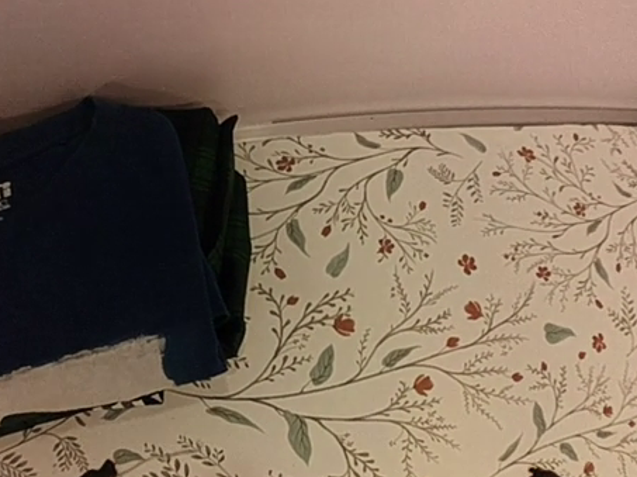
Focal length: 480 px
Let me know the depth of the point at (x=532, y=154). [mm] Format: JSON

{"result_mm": 441}

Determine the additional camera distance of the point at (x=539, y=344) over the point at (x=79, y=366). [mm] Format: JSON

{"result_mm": 127}

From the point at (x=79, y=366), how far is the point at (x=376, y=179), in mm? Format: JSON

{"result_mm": 278}

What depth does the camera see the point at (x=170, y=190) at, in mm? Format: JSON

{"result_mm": 285}

